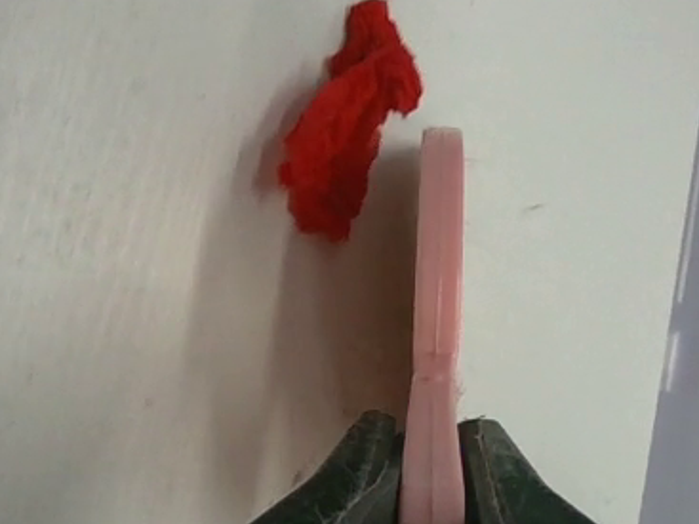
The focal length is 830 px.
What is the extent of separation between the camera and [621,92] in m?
0.41

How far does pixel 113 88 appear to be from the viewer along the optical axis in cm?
19.2

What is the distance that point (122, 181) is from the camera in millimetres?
194

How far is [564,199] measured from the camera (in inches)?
14.41

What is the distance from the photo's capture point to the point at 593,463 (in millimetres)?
402

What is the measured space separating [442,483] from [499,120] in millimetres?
229

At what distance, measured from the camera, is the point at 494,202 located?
0.32 m

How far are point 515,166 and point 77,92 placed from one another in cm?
19.0

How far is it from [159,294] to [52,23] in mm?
62

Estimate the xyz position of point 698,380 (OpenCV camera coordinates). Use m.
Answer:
(0.222, 0.074, 0.499)

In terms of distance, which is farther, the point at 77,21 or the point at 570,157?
the point at 570,157

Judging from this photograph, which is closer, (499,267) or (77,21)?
(77,21)

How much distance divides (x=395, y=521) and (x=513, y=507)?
0.067ft

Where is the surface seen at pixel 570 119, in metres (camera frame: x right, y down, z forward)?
(0.100, -0.063, 0.367)

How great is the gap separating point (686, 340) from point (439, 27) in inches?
12.55

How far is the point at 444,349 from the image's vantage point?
0.16 m

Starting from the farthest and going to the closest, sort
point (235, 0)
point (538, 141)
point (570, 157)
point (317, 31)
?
1. point (570, 157)
2. point (538, 141)
3. point (317, 31)
4. point (235, 0)

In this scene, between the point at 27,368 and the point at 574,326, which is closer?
the point at 27,368

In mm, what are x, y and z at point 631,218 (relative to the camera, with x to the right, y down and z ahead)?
(149, -23, 425)

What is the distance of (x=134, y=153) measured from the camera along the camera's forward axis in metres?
0.20

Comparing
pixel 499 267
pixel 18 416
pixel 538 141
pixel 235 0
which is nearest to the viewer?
pixel 18 416

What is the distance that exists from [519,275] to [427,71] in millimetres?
97

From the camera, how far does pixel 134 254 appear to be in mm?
196
